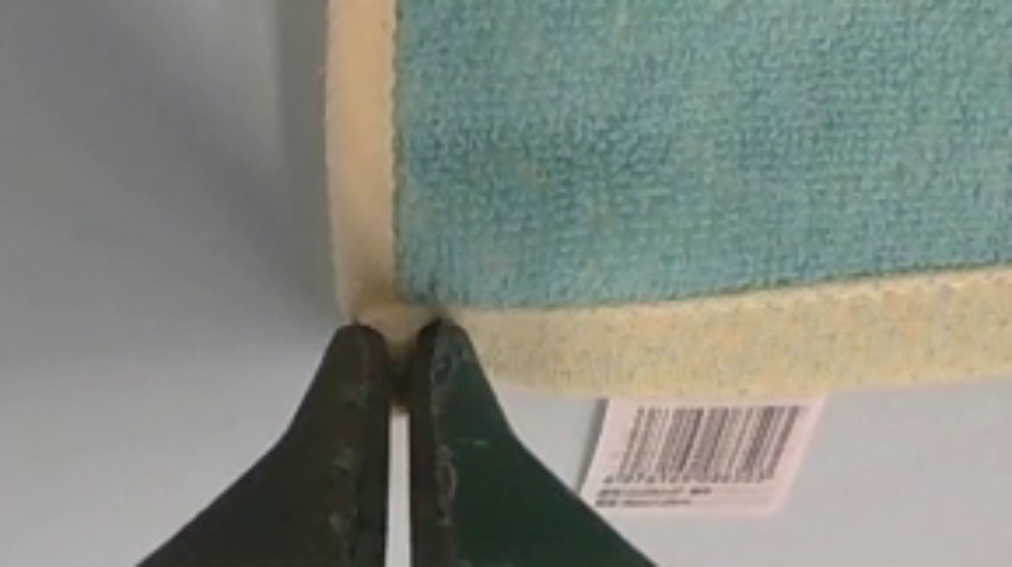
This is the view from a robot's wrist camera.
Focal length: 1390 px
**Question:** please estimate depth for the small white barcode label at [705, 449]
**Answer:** 6.7 inches, roughly.

